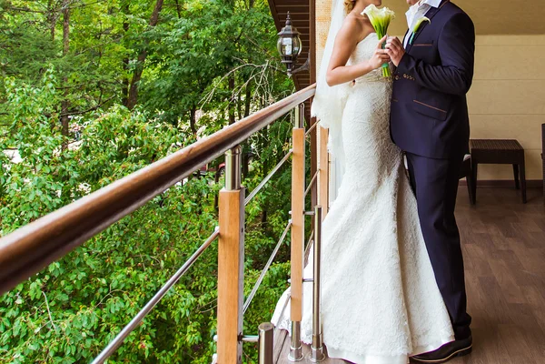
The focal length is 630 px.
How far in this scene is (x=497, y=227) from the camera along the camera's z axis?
4.10 meters

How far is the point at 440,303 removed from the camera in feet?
6.86

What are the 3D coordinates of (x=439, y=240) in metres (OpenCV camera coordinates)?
(0.55, 0.19, 2.07)

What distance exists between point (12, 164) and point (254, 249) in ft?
13.1

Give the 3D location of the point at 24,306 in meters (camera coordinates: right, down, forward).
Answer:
(-2.68, 1.34, 6.86)

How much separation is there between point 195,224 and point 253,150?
3.98m

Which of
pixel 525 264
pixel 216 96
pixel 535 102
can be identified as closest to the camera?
pixel 525 264

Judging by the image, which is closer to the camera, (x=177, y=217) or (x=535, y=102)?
(x=535, y=102)

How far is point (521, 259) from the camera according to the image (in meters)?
3.31

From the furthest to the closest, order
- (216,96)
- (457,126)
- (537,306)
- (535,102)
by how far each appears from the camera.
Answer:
(216,96), (535,102), (537,306), (457,126)

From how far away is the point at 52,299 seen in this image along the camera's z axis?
6543 millimetres

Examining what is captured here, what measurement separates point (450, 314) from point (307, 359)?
50 cm

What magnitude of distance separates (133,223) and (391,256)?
229 inches

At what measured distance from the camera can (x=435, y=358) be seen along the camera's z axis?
2068mm

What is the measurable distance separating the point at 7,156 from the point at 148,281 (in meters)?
2.21

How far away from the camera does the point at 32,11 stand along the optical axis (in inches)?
451

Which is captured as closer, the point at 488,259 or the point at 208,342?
the point at 488,259

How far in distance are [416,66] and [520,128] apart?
13.2 ft

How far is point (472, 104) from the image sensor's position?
18.5 feet

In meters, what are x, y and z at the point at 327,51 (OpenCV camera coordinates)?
(0.21, -0.51, 2.47)

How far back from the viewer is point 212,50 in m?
11.6

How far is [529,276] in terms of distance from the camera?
3027 millimetres
